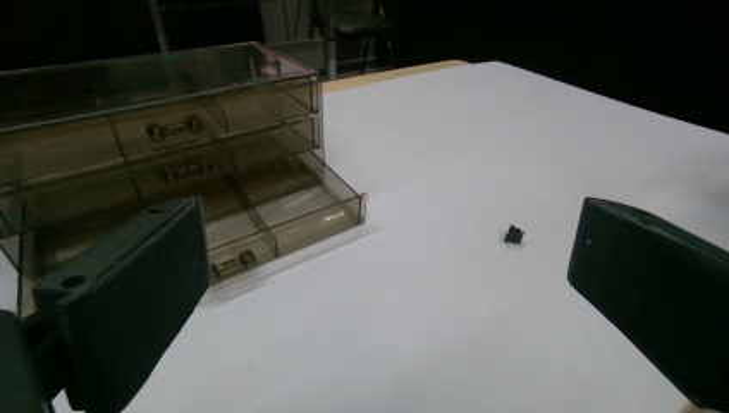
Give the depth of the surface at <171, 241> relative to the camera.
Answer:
~0.076 m
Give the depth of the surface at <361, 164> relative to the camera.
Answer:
~0.391 m
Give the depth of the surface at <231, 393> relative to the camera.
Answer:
~0.197 m
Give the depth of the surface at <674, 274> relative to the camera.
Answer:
~0.069 m
